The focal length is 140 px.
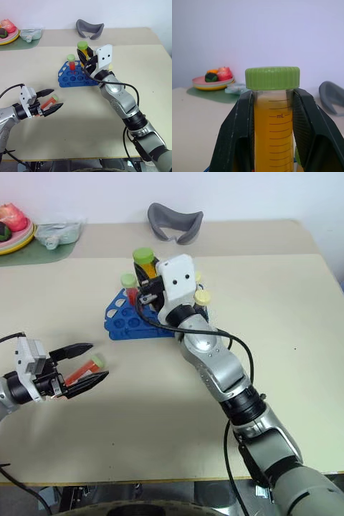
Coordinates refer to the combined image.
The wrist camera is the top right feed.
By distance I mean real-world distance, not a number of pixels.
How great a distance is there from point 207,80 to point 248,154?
64.7 centimetres

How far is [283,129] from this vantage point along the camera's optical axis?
8.9 centimetres

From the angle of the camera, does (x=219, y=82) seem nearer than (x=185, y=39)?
Yes

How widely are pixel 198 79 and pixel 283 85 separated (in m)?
0.715

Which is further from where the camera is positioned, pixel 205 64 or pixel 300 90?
pixel 205 64

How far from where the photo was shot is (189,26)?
31.66 inches

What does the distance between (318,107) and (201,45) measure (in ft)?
2.758

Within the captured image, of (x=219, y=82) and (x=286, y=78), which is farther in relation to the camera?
(x=219, y=82)

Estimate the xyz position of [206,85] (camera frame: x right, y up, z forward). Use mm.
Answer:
(-230, 3, 629)

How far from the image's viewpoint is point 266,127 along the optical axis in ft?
0.292

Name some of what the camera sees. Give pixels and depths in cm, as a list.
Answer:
- yellow tube (273,118): 8.7 cm

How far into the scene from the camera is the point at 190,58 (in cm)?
86.7

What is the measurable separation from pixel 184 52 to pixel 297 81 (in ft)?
3.108

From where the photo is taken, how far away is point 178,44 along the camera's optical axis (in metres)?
0.884

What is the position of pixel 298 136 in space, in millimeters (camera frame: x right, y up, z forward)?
(23, -29, 81)

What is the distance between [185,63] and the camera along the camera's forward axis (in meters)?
0.898

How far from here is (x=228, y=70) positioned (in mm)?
721

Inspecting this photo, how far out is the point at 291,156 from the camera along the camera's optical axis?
0.097m
